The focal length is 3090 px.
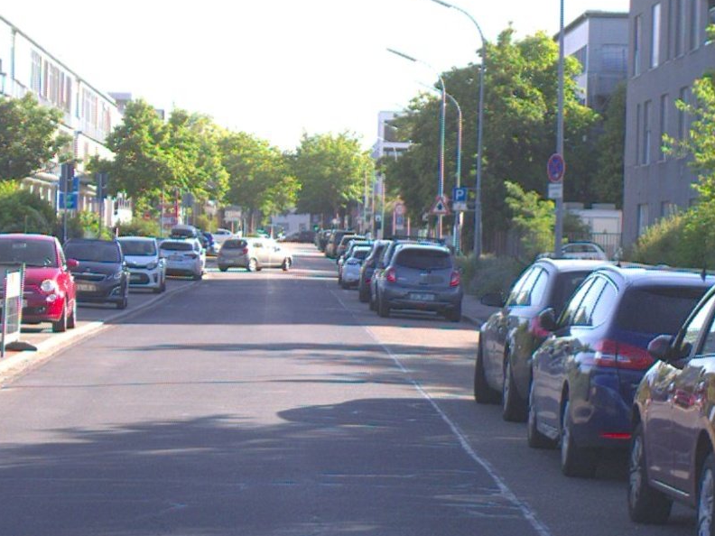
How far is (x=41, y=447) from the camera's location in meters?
22.9

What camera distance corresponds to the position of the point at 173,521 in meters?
17.0

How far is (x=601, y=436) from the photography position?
2071 centimetres

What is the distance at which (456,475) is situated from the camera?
68.8 ft

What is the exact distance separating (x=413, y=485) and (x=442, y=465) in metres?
1.84

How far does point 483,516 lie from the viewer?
17.9 meters

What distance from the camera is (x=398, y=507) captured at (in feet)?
59.7

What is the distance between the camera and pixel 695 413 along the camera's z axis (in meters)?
16.7

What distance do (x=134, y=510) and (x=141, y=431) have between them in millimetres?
6918

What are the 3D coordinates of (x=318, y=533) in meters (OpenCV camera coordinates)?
(-0.21, 1.41, 16.54)

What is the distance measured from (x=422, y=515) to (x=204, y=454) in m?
4.59

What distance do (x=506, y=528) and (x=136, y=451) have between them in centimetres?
590

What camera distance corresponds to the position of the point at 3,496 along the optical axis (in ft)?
61.5

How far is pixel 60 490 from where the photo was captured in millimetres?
18958

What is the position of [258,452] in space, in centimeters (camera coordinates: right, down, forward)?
(-72, 134, 2255)

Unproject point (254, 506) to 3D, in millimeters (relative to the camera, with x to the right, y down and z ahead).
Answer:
(-604, 1384, 18031)
